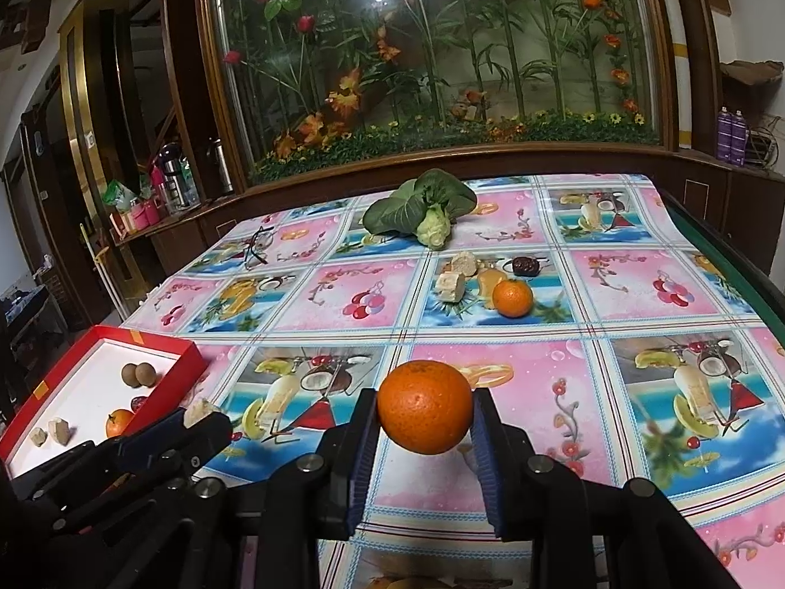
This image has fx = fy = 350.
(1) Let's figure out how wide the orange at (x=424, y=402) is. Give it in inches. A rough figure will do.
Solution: For the orange at (x=424, y=402), the width is 1 inch.
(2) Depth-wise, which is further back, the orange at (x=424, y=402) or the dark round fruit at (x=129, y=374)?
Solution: Checking the orange at (x=424, y=402) against the dark round fruit at (x=129, y=374), the farther from the camera turns out to be the dark round fruit.
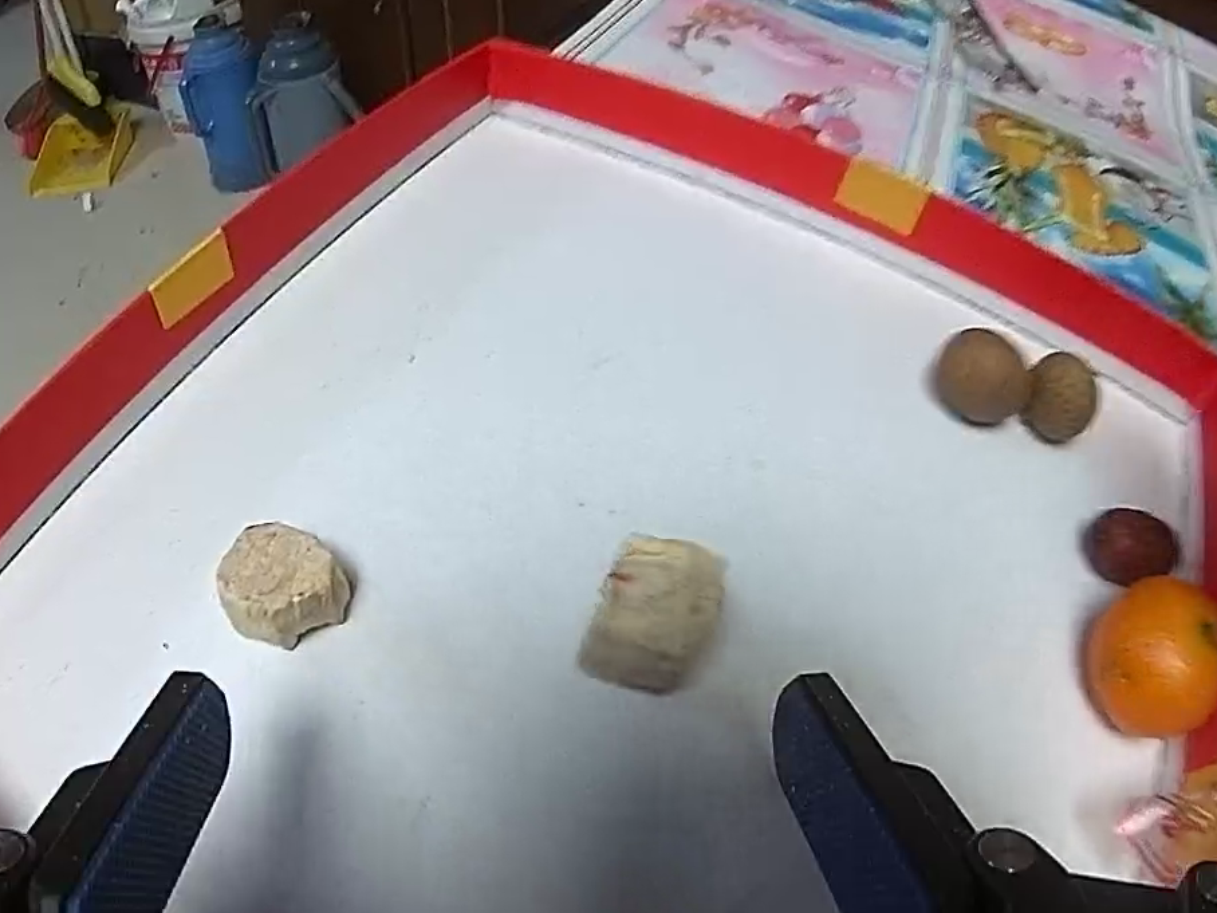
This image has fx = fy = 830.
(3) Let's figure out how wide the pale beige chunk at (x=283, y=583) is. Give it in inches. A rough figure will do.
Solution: For the pale beige chunk at (x=283, y=583), the width is 1 inch.
